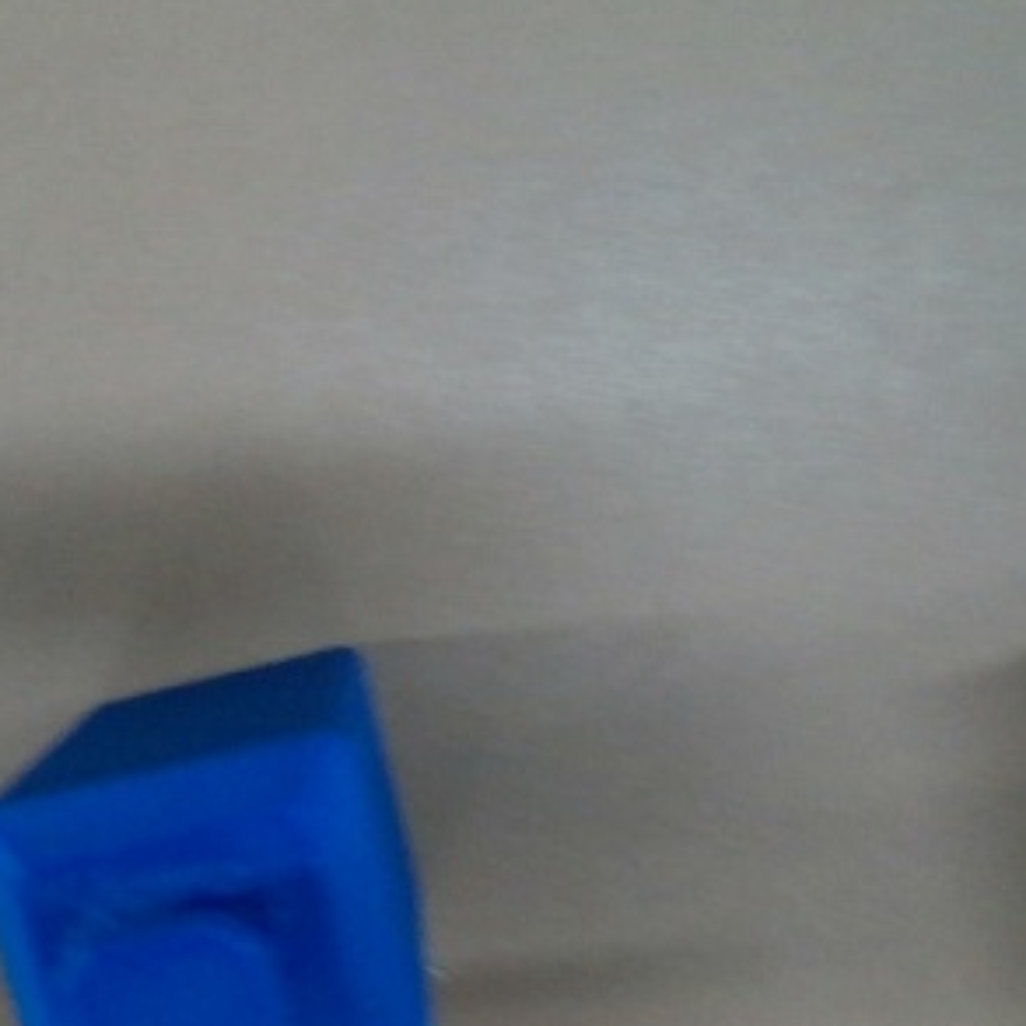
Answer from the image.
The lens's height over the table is 21.3 cm.
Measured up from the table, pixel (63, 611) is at 0.0 cm.
